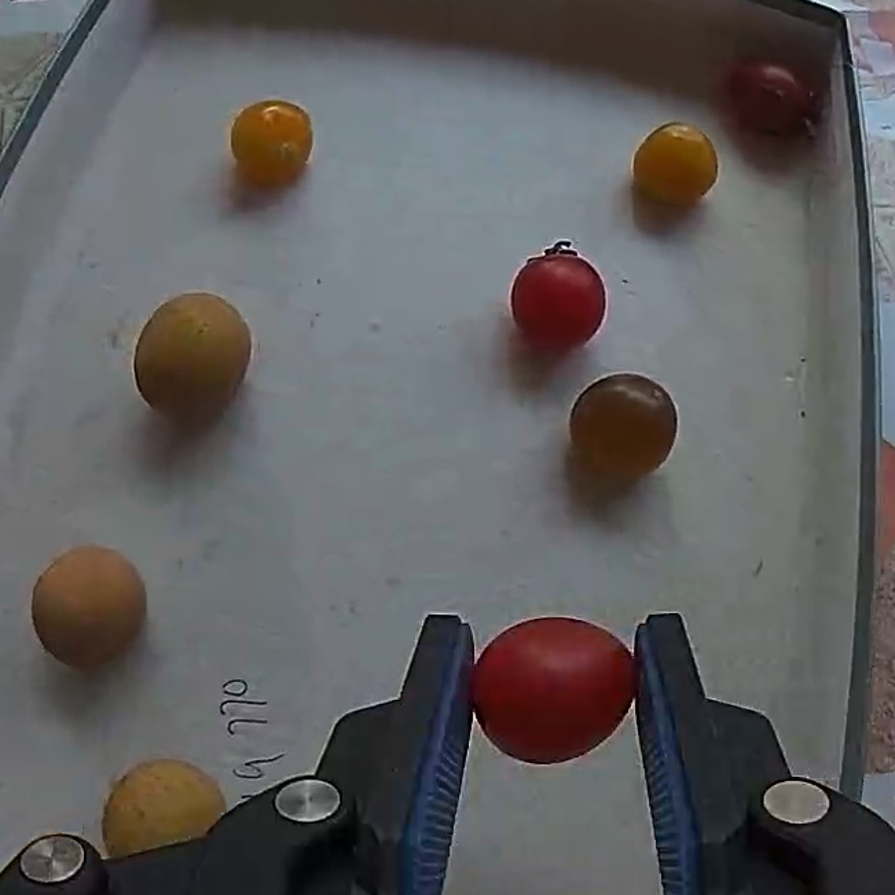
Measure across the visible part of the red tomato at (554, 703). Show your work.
True size ≈ 2.1 cm
Edges: (547, 617), (559, 764)
Apparent size = √((559 − 547)² + (764 − 617)²) = 147 px
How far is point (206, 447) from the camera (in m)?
0.183
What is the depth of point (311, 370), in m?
0.193
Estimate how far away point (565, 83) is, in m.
0.235
